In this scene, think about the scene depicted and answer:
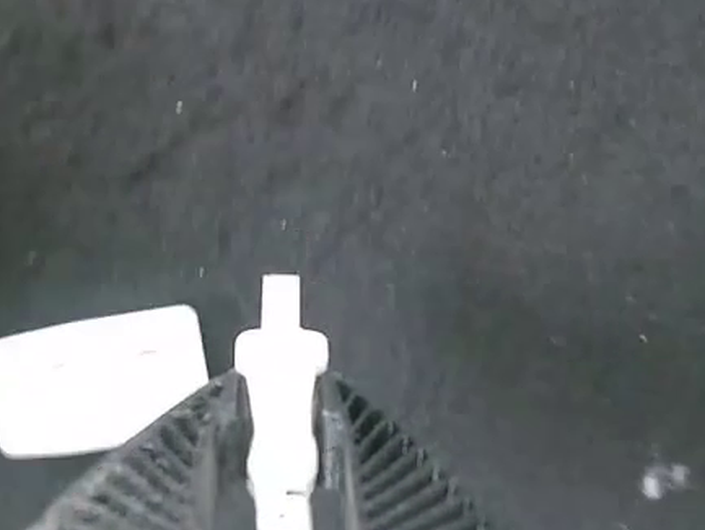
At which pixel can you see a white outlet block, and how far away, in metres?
(90, 380), 0.174 metres

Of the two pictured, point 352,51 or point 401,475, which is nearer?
point 401,475

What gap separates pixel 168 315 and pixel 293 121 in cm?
5.8

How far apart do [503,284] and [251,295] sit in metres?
0.064

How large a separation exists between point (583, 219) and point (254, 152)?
0.277ft

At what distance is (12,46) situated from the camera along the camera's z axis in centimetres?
18.6

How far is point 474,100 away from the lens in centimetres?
18.9

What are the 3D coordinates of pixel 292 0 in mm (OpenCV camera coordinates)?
(-15, -66, 188)

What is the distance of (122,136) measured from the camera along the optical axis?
7.34 inches

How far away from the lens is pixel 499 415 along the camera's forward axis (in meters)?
0.188

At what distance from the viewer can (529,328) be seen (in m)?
0.188

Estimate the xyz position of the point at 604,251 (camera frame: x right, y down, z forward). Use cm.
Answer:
(6.3, -0.3, 18.9)

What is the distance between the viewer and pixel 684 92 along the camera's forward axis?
0.191 metres

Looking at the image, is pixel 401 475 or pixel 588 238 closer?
pixel 401 475

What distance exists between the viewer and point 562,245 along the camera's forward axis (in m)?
0.189

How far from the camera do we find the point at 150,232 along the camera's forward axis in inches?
7.34

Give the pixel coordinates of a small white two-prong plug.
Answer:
(280, 346)

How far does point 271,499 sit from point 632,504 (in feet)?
0.378
